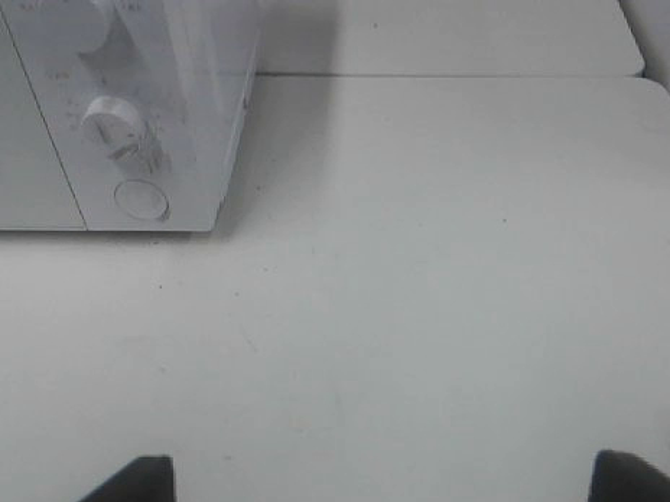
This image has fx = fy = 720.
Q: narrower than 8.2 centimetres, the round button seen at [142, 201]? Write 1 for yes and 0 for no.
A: 1
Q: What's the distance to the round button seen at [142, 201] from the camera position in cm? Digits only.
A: 51.1
